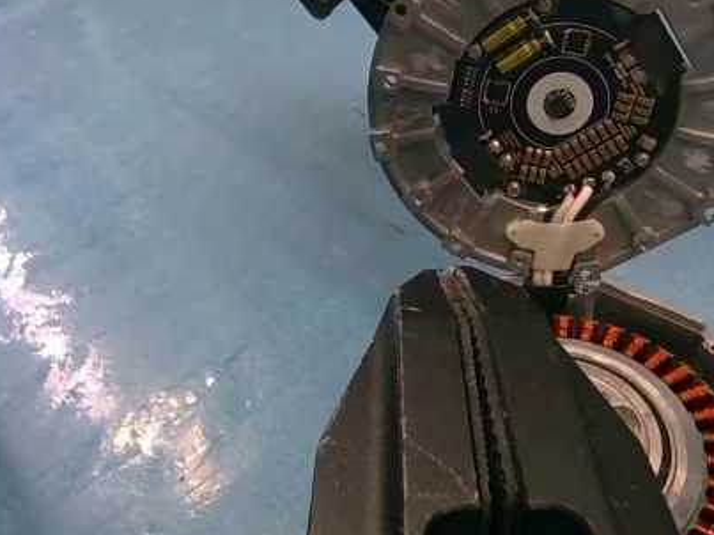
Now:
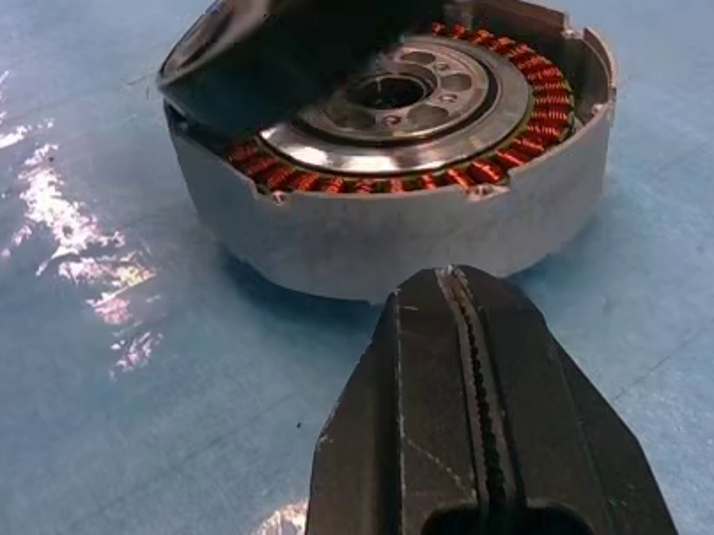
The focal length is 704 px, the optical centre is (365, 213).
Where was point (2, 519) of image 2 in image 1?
out of view
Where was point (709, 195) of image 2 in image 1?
out of view
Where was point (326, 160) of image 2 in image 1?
out of view
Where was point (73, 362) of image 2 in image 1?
out of view
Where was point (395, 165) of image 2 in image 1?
out of view
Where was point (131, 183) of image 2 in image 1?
[280, 505]
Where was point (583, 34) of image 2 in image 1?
out of view
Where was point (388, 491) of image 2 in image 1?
on the gripper
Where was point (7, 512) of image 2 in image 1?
out of view
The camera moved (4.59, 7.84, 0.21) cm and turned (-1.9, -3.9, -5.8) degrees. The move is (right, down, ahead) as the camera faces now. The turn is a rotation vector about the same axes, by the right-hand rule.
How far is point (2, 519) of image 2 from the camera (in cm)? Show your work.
In image 1: out of view, so can't triangulate
Depth by eye ≈ 11.9 cm
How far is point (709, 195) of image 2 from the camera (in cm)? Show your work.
In image 1: out of view, so can't triangulate
Depth by eye ≈ 16.8 cm
